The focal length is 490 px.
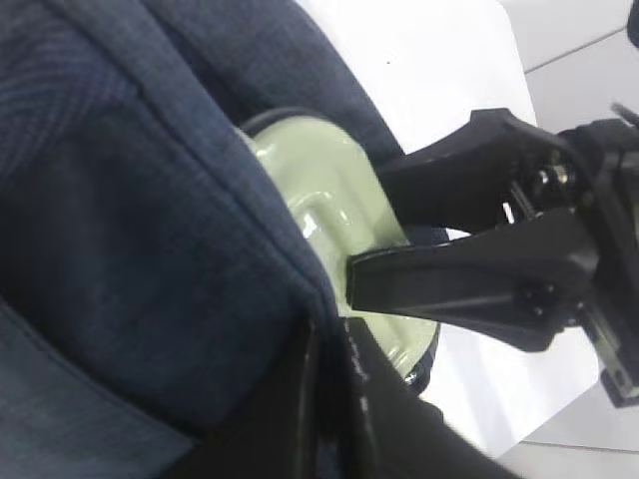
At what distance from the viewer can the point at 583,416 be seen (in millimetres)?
1024

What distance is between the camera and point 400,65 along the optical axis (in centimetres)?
50.6

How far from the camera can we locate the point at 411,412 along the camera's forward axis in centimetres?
7.7

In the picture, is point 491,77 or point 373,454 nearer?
point 373,454

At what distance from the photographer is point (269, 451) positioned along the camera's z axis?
0.217ft

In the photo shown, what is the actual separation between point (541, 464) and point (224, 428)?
1.30 metres

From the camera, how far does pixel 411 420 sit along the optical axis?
7.4 centimetres

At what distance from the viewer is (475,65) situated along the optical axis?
602 mm

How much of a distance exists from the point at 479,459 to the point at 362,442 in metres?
0.01

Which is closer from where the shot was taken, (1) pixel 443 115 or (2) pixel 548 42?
(1) pixel 443 115

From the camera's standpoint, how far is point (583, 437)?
1.04m

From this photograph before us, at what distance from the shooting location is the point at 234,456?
0.07m

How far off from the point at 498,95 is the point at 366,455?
63.4 centimetres

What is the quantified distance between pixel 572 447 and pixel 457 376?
778 mm

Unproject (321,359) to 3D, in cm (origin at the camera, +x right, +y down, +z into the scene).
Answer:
(0.0, 2.8, 10.2)

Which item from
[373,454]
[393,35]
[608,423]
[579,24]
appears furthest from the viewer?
[608,423]

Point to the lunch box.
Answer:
[329, 200]

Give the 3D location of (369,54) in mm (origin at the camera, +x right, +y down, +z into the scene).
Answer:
(49, -163, 477)
